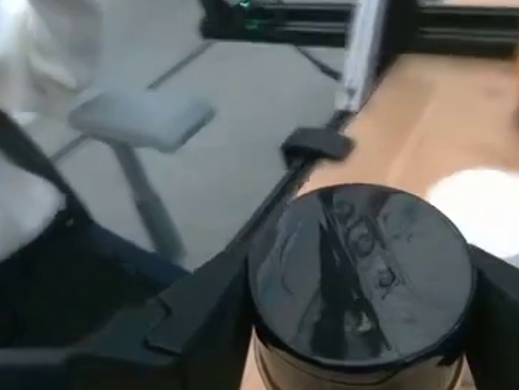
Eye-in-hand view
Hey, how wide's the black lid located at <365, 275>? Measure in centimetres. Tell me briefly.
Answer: About 4.1 cm, judging by the image.
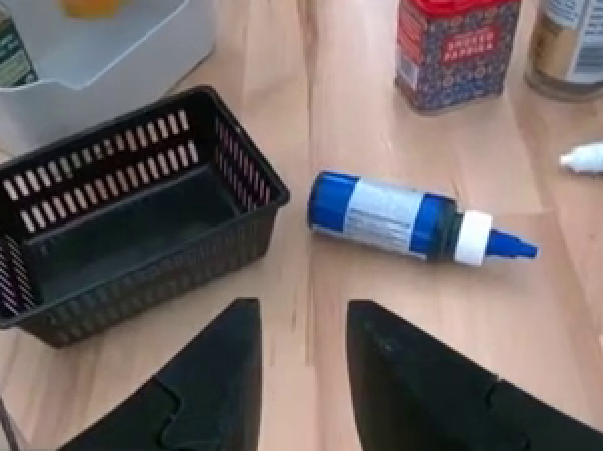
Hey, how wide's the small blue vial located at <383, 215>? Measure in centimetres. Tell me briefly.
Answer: About 3.3 cm, judging by the image.
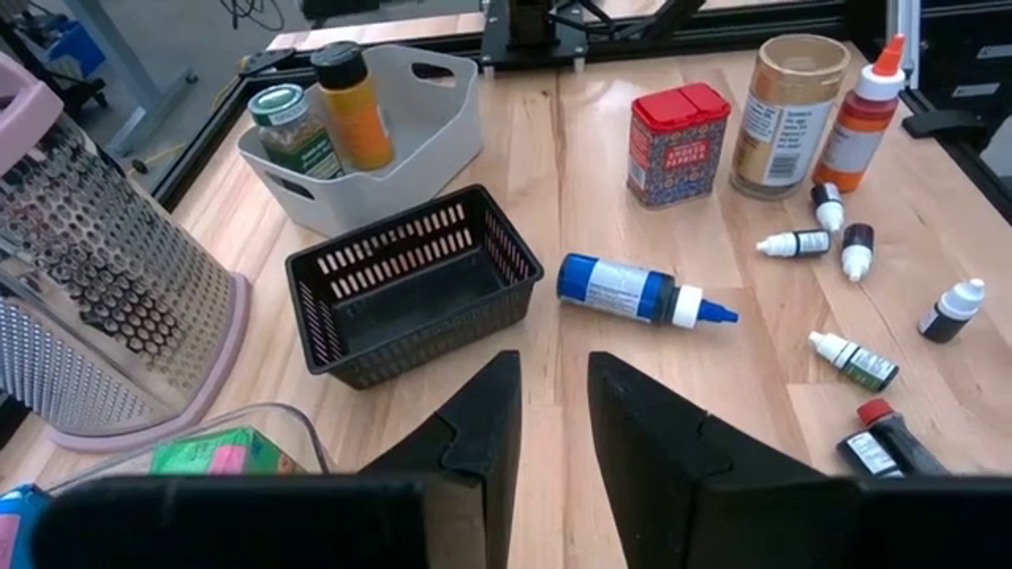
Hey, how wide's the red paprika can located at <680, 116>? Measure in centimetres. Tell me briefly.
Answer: About 7.2 cm, judging by the image.
